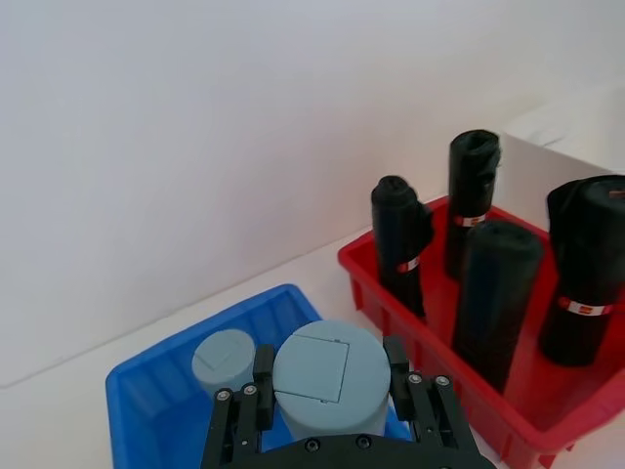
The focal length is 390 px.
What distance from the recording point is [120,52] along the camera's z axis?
312 mm

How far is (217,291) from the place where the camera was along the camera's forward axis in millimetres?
470

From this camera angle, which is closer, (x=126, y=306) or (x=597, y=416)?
(x=597, y=416)

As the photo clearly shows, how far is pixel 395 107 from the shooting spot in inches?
18.44

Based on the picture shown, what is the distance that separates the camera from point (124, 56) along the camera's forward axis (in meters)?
0.314

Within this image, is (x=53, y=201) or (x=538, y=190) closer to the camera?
(x=53, y=201)

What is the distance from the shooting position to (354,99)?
0.435 meters

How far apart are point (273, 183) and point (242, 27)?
0.523 feet

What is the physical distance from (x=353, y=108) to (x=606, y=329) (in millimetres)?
318

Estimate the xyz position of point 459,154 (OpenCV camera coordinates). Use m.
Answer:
(0.124, -0.064, 0.330)

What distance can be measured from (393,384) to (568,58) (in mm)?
631

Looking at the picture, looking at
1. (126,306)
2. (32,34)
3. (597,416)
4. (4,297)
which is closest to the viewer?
(597,416)

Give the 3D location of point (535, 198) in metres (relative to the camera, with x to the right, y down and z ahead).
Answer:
(0.257, -0.035, 0.445)

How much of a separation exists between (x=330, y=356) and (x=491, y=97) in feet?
1.642

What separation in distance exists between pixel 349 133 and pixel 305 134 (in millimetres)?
58

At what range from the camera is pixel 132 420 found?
290 millimetres

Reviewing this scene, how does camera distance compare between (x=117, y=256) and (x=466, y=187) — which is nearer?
(x=466, y=187)

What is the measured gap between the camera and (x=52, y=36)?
287mm

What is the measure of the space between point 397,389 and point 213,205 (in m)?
0.307

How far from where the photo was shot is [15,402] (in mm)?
379

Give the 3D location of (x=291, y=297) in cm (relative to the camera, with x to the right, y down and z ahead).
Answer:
(-2.1, 6.3, 35.8)

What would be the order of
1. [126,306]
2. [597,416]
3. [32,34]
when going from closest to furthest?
[597,416], [32,34], [126,306]

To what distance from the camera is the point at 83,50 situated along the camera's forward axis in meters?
0.300
